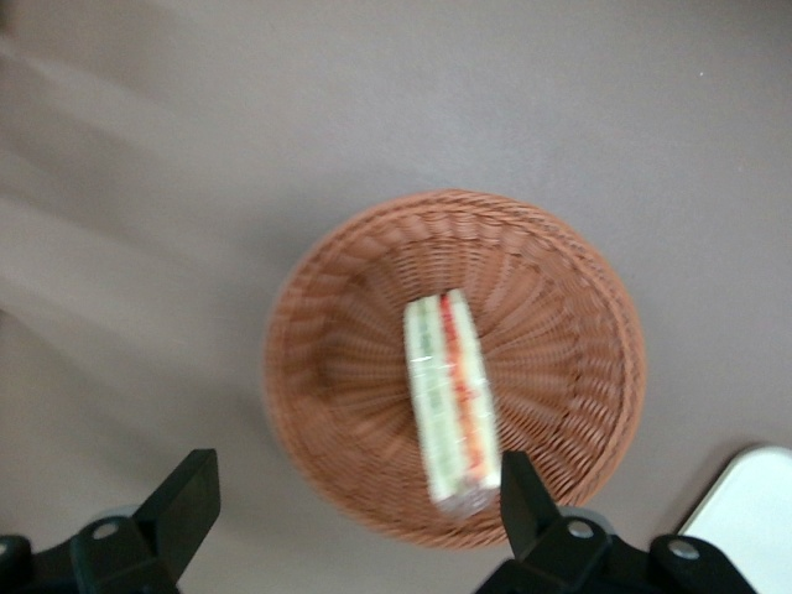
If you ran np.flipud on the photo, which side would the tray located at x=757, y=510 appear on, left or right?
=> Right
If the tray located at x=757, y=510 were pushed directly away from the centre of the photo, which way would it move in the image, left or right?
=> Right
